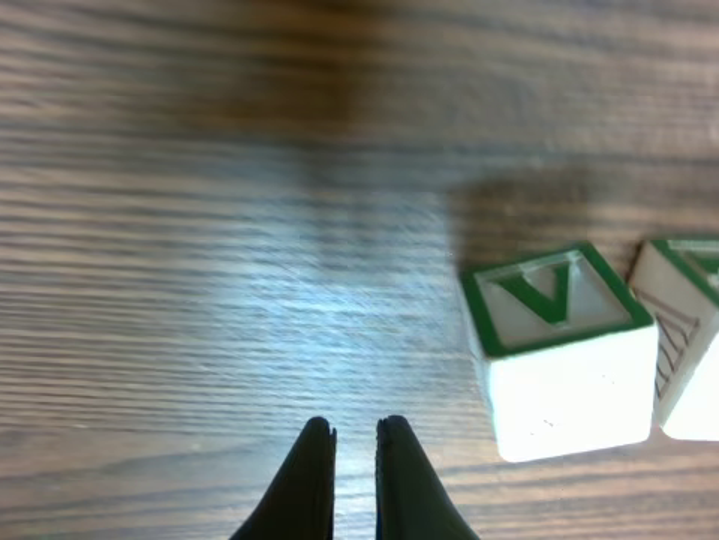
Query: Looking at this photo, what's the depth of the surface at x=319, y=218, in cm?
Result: 10.3 centimetres
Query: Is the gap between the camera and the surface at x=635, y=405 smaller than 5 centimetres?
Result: No
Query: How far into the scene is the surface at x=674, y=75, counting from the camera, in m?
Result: 0.089 metres
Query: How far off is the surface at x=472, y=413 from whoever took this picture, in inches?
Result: 5.4 inches
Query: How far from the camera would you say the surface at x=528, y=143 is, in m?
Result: 0.095 metres
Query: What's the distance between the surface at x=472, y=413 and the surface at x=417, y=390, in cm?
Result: 1.9 centimetres
